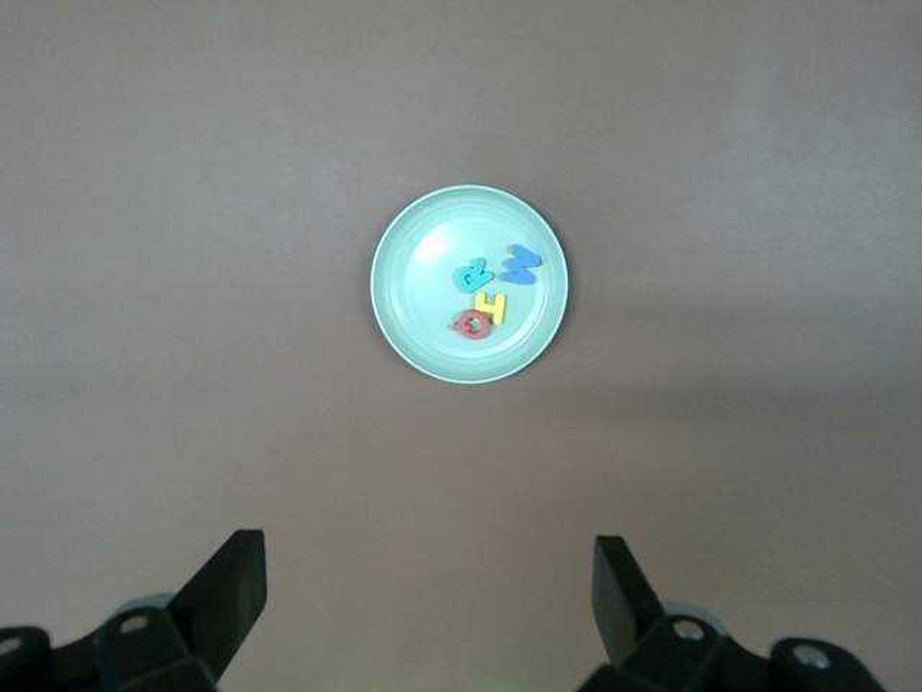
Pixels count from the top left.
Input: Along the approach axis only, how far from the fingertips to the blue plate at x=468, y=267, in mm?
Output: 423 mm
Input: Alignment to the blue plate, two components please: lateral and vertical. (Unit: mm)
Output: 13 mm right, then 113 mm up
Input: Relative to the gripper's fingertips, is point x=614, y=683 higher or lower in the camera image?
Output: lower
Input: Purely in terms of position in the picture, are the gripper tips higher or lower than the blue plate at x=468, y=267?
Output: lower
